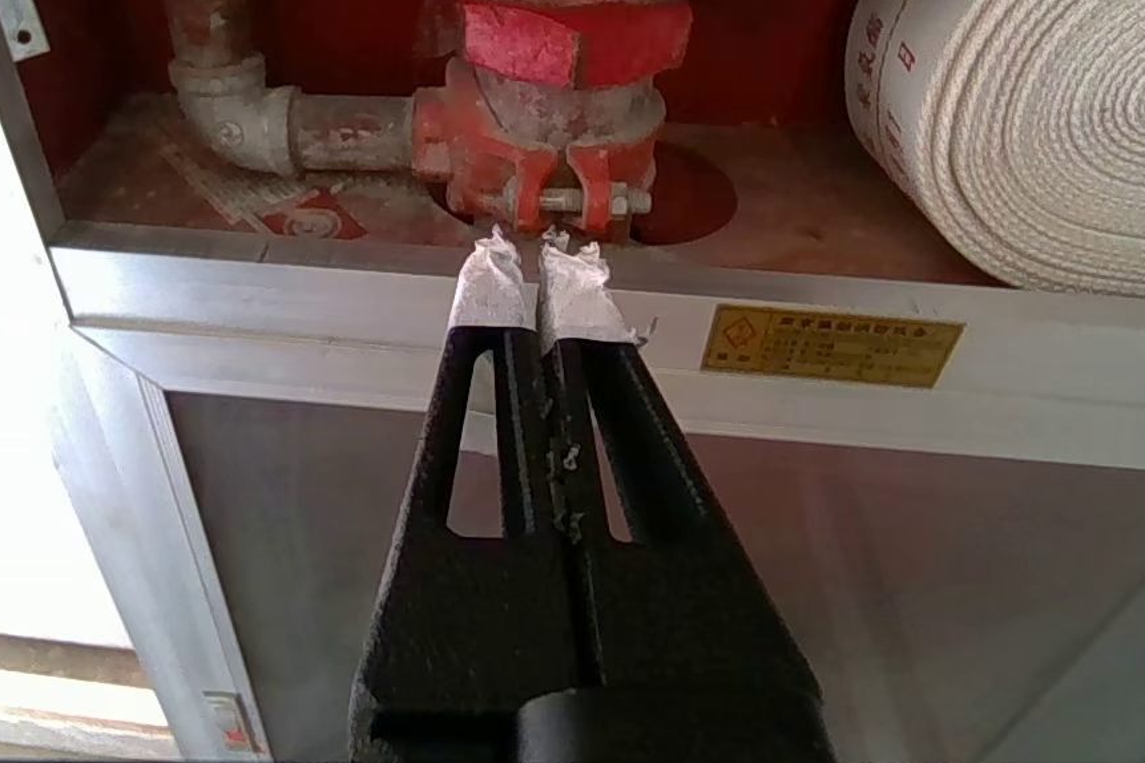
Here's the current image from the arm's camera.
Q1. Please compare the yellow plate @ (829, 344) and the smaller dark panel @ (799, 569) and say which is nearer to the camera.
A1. The yellow plate is nearer the lens.

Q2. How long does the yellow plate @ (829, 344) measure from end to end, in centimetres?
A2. It's 9.3 cm long.

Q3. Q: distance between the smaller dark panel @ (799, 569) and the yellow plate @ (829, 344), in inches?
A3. They're about 6.0 in apart.

